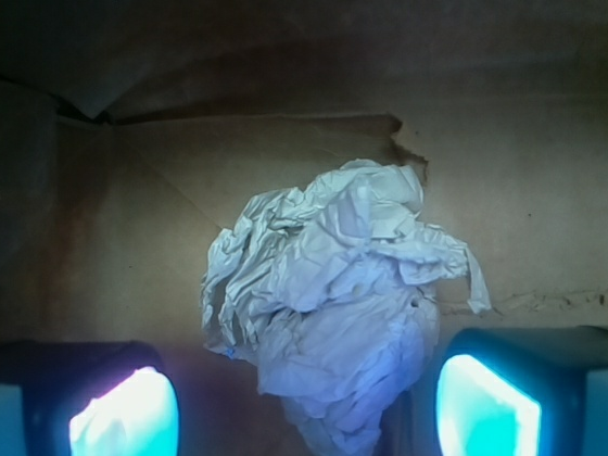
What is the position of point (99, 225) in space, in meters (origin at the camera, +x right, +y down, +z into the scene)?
(-0.064, -0.001, 0.107)

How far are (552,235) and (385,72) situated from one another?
70 millimetres

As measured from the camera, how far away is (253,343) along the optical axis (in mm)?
78

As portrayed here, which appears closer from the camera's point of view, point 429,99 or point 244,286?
point 244,286

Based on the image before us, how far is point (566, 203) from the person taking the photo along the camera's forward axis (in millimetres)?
108

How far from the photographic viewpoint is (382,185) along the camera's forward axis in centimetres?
8.5

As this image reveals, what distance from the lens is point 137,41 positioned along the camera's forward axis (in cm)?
8.0

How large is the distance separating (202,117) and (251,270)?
0.057 meters

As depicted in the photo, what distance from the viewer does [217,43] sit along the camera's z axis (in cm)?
9.5

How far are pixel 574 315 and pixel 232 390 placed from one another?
0.108 meters

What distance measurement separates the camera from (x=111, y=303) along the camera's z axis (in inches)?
4.23

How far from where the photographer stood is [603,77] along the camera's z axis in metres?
0.106

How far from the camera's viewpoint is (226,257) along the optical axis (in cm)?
7.6

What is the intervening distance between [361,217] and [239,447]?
0.085m

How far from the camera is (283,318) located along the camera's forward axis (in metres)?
0.073

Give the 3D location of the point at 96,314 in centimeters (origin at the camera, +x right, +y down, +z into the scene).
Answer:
(-6.5, 2.7, 10.6)

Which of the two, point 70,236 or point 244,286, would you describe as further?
point 70,236

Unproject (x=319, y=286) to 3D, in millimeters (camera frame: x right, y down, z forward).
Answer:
(3, 11, 68)

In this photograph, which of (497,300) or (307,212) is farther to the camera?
(497,300)

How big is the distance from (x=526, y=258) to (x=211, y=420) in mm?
108

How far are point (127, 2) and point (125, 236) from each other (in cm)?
6.6
